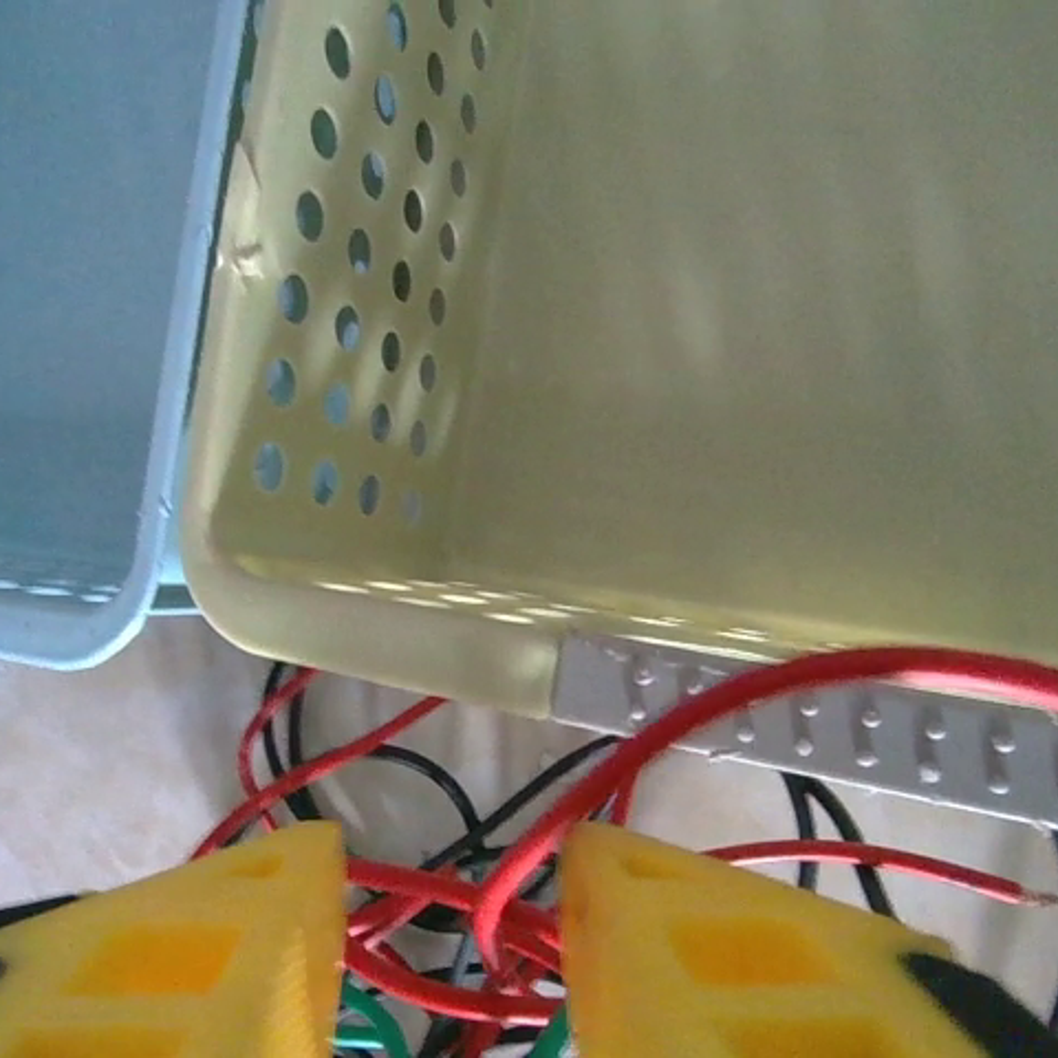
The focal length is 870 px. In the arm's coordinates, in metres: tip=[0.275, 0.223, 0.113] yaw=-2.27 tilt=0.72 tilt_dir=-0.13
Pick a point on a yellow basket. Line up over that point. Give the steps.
Yellow basket: pixel (660, 320)
Going straight down, the gripper lands at: (653, 761)
Gap right in the image ≈ 0.006 m
Gap up in the image ≈ 0.097 m
Image right, in the arm's axes = (cos(yaw), sin(yaw)) = (cos(-2.27), sin(-2.27)) = (-0.644, -0.765)
Image up, in the arm's axes = (-sin(yaw), cos(yaw)) = (0.765, -0.644)
Move = gap right * image right + gap up * image up = 0.006 * (-0.644, -0.765) + 0.097 * (0.765, -0.644) = (0.070, -0.067) m
Goal = tip + move = (0.275, 0.223) + (0.070, -0.067) = (0.345, 0.156) m
Distance to move = sqrt(0.070^2 + (-0.067)^2) = 0.097 m
Lined up already (within 0.02 m)? 0.097 >= 0.02, so no
